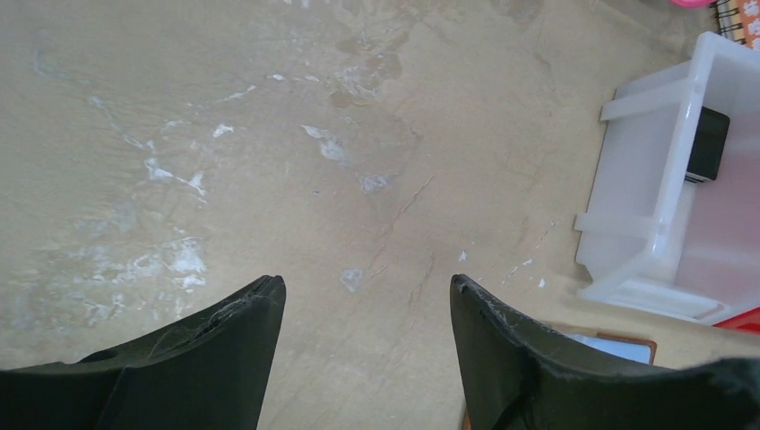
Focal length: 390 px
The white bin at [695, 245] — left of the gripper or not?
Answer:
no
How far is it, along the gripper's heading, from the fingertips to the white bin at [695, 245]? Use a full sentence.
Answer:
Only counting the approach direction, the white bin at [695, 245] is forward of the fingertip plane by 11.5 centimetres.
